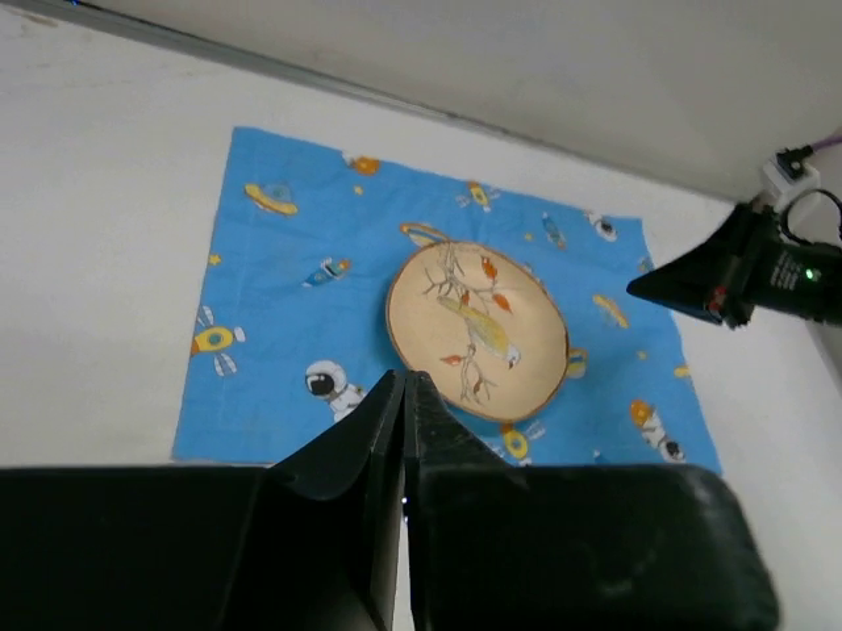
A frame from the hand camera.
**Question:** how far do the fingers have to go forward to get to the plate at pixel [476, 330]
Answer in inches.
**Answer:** Around 9.5 inches.

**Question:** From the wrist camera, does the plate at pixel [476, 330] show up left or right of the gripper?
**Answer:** Right.

